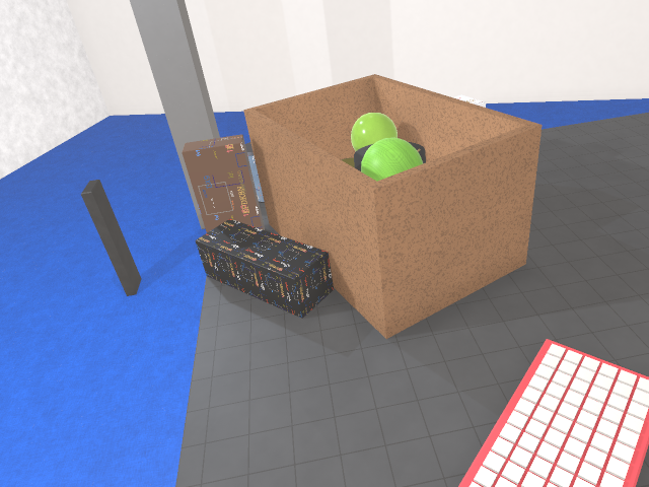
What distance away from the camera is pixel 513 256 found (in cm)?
70.8

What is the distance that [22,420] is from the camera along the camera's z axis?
1810 millimetres

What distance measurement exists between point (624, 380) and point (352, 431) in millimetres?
300

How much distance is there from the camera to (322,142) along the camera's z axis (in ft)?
2.947

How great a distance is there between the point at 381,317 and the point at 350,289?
0.078 metres

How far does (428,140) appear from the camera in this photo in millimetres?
814

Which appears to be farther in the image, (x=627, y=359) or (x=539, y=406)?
(x=627, y=359)

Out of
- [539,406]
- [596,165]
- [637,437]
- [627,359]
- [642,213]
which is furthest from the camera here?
[596,165]

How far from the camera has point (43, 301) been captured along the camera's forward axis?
7.908ft

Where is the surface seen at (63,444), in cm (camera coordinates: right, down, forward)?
(-86.6, 66.9, 169.5)

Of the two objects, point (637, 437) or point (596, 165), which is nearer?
point (637, 437)

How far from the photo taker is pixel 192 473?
0.522 meters

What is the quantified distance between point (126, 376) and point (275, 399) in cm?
153.4

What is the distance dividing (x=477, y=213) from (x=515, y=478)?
313mm

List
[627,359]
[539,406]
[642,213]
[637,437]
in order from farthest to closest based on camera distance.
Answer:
[642,213], [627,359], [539,406], [637,437]

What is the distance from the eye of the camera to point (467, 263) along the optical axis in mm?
661

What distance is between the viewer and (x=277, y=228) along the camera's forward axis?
35.34 inches

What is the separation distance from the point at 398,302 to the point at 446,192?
0.152 meters

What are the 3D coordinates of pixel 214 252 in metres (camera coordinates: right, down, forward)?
(-0.167, 0.013, 0.761)

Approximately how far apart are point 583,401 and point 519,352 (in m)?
0.098

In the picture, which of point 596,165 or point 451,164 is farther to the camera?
point 596,165

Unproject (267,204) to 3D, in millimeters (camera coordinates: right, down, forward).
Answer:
(-103, -70, 897)

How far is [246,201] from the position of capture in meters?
0.846
